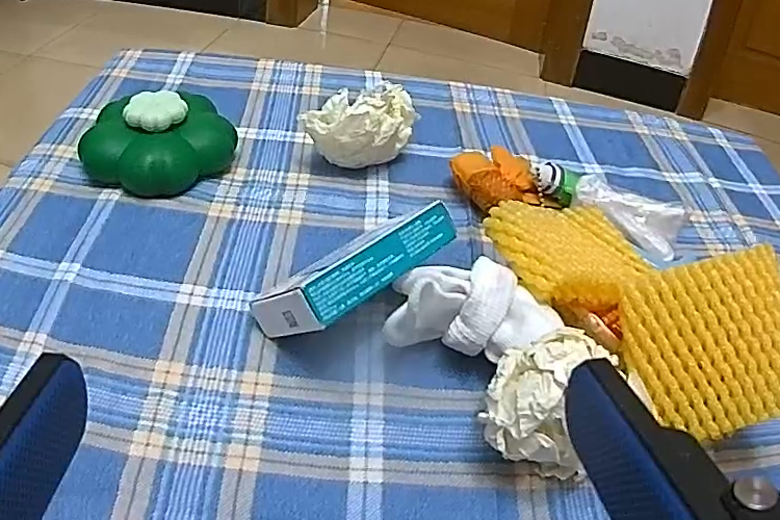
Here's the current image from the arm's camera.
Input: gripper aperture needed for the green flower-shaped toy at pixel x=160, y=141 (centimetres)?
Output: Approximately 9.4 centimetres
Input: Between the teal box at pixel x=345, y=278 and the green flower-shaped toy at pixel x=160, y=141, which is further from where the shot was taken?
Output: The green flower-shaped toy
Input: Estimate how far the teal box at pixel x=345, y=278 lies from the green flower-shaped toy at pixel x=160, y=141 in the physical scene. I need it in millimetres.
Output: Approximately 158 millimetres
